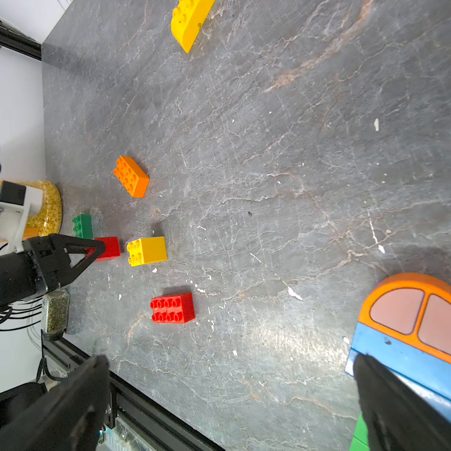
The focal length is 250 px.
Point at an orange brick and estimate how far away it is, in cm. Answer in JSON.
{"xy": [130, 174], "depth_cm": 37.5}
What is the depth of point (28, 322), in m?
0.680
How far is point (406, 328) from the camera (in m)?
0.160
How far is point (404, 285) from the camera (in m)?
0.161
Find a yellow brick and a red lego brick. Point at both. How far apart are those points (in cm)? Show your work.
Yellow brick: pixel (147, 249), depth: about 34.1 cm
Red lego brick: pixel (173, 309), depth: about 32.3 cm
Offset in the image plane: about 7.9 cm
Depth offset = 34.1 - 32.3 = 1.8 cm
Straight-line distance = sqrt(offset in the image plane^2 + depth offset^2) = sqrt(7.9^2 + 1.8^2) = 8.1 cm
